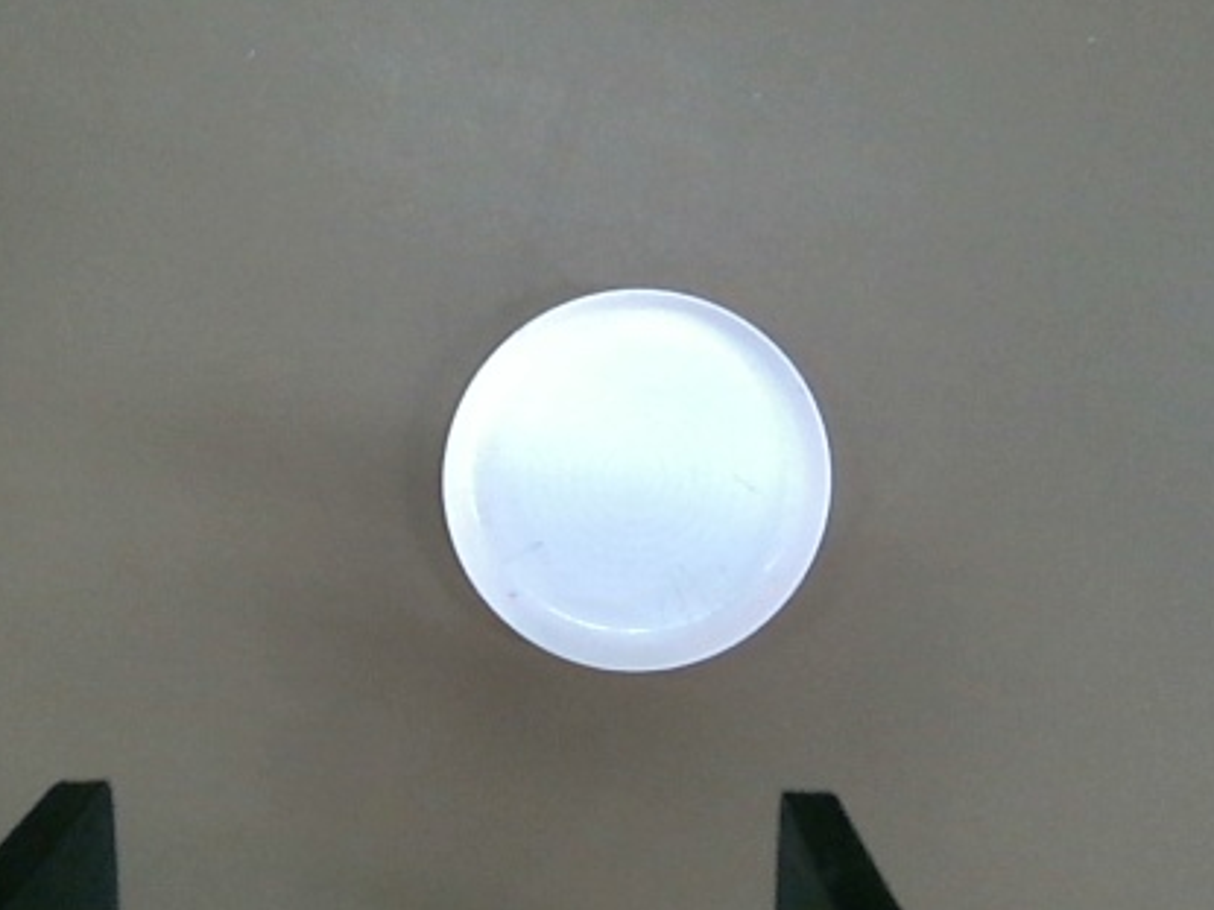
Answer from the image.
Edge to edge, the plate at pixel (636, 481) spans 7.4 in.
